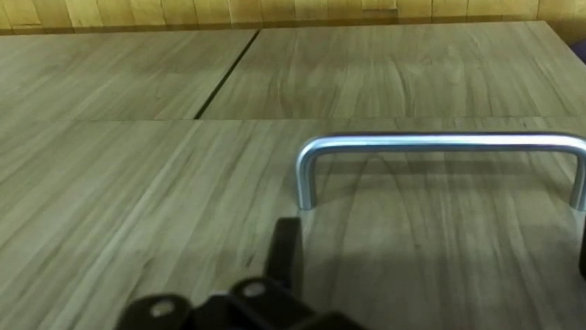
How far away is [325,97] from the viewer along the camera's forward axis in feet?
1.88

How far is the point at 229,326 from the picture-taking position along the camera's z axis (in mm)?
111

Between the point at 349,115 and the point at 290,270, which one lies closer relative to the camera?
the point at 290,270

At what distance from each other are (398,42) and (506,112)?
25.7 centimetres

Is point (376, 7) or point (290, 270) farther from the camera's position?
point (376, 7)

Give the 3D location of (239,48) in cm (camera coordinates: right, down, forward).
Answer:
(-7.5, -16.6, 75.3)

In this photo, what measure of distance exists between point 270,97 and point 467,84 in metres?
0.22

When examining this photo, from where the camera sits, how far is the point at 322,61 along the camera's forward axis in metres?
0.68

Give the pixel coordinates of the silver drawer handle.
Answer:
(452, 141)

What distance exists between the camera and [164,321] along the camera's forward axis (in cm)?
10.4

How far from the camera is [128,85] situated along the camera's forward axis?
658mm

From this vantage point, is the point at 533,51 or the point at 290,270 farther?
the point at 533,51

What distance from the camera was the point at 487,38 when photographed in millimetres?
698

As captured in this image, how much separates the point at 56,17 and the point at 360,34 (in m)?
0.56

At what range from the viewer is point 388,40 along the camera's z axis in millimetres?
728

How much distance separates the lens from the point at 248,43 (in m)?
0.77

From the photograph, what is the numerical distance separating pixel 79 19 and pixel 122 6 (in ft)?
0.29

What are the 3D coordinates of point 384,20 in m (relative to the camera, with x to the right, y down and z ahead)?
(0.156, -0.244, 0.874)
